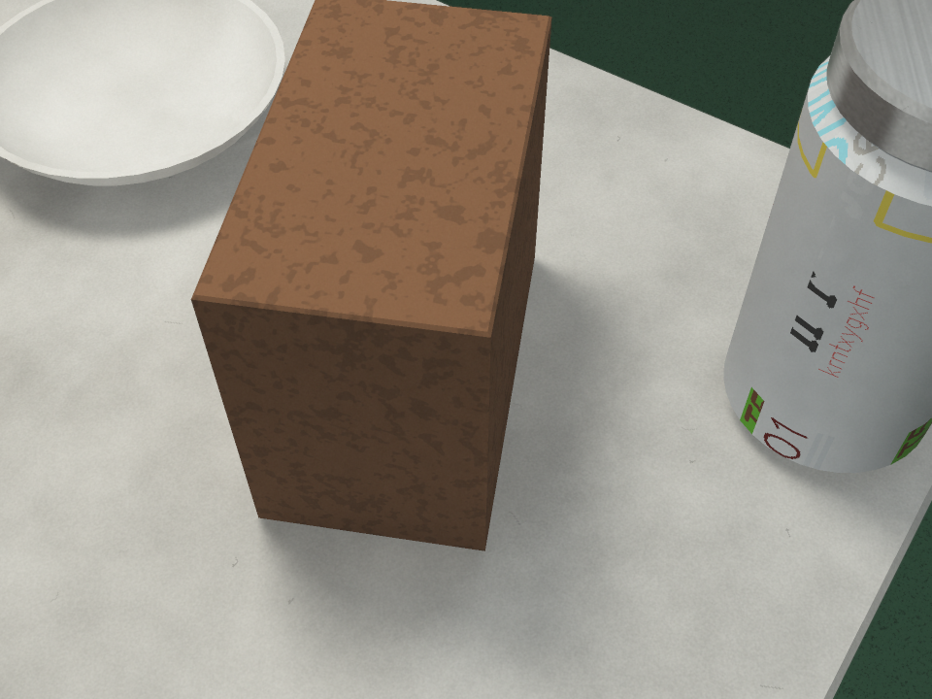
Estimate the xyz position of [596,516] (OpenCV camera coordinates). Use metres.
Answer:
(0.037, 0.047, 0.310)

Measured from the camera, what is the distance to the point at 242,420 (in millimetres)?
269

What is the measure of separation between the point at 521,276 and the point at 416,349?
0.266 feet

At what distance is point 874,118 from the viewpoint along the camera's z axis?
22.8cm

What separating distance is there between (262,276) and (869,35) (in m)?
0.139

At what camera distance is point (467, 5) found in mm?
1857

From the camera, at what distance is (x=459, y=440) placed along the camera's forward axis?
26.0 centimetres

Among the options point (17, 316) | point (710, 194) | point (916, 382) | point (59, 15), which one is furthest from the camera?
point (59, 15)

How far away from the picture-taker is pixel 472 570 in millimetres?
300

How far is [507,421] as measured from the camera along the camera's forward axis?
0.330 meters

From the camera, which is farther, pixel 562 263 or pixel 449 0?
pixel 449 0

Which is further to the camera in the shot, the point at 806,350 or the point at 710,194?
the point at 710,194

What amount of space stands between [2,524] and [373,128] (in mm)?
155

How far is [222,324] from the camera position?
0.239m

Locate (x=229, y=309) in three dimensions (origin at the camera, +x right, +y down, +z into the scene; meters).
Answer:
(-0.050, -0.009, 0.234)

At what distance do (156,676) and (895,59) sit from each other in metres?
0.229

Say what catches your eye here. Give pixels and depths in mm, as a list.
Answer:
- bowl [132, 85]: 420 mm

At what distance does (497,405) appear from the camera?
0.905ft
